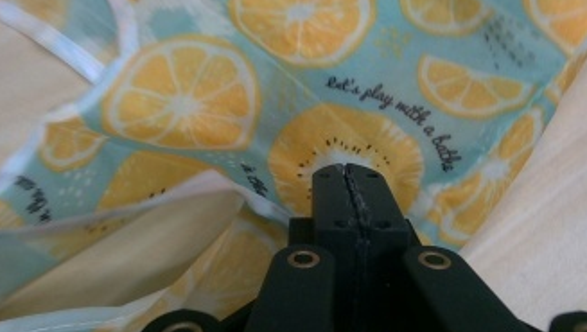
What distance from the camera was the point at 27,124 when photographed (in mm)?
139

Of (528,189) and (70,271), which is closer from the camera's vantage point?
(70,271)

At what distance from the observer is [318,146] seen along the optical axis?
11.5cm

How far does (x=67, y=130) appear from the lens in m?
0.115

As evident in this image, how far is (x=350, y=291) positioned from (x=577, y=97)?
0.395 feet

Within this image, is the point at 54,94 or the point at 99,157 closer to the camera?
the point at 99,157

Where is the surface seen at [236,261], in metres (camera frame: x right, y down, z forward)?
(-0.015, 0.024, 0.100)

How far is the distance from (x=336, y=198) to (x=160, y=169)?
0.053 metres

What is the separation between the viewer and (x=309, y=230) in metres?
0.088

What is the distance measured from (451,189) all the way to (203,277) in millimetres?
71

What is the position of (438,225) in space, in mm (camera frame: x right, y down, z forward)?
(40, 16, 104)

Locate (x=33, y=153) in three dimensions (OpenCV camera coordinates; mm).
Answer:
(-72, -3, 111)

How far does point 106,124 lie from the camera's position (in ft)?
0.373

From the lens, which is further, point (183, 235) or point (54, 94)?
point (54, 94)

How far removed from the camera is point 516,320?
0.178 ft

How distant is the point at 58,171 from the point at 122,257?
30mm

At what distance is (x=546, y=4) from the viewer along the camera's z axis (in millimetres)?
143

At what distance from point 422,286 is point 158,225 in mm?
73

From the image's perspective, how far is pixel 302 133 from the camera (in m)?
0.116

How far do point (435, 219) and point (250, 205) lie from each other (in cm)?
5.1

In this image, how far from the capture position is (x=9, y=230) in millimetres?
102
